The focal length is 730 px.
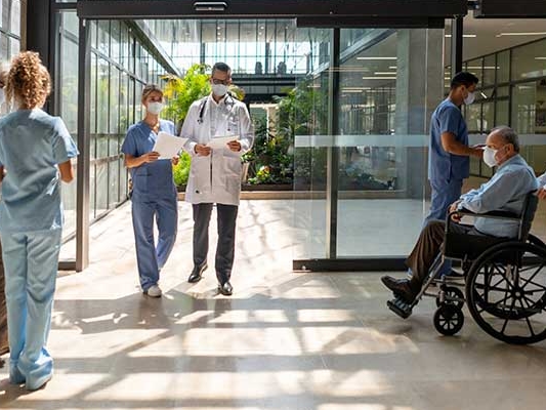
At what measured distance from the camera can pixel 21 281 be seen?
337 cm

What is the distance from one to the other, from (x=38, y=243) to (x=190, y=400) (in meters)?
0.99

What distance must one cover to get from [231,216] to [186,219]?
4.80 metres

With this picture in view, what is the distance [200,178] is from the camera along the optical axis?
5.55m

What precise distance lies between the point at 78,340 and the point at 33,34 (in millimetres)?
2921

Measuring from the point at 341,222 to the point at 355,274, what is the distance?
478 millimetres

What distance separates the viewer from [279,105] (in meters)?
15.5

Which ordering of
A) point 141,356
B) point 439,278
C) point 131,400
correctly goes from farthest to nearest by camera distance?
point 439,278 → point 141,356 → point 131,400

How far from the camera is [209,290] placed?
5597 millimetres

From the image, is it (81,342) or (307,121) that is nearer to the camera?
(81,342)

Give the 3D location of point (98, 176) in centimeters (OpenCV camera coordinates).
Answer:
(-229, -37, 958)

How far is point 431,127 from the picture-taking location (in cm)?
542

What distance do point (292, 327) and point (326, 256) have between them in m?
1.96

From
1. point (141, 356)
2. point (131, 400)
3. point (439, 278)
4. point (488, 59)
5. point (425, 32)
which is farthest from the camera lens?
point (488, 59)

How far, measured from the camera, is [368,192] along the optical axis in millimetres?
6319

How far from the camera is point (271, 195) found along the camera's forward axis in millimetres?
14093

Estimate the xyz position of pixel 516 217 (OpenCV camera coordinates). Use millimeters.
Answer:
(1397, 73, 4147)

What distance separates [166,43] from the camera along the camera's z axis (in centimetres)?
1726

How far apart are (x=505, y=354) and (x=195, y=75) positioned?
11.4m

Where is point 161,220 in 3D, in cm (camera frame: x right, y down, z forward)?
(-85, 12, 551)

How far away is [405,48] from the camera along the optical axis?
244 inches

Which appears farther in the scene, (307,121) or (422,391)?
(307,121)

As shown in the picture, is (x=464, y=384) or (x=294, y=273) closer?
(x=464, y=384)
